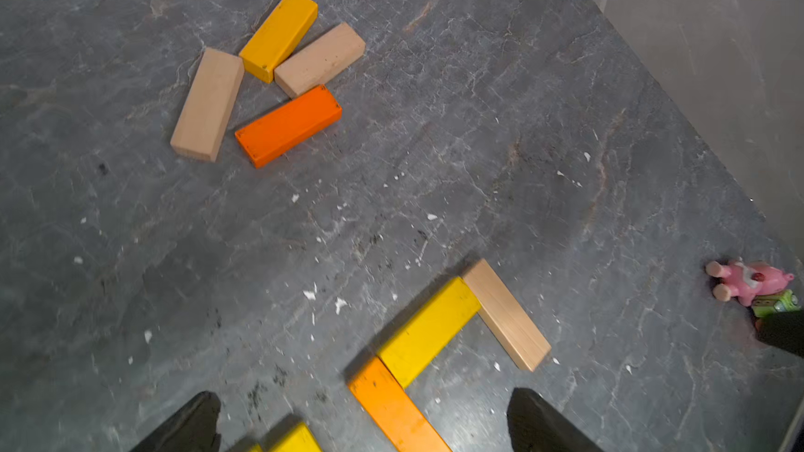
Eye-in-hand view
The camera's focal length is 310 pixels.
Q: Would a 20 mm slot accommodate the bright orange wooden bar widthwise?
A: nope
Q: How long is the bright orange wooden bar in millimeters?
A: about 90 mm
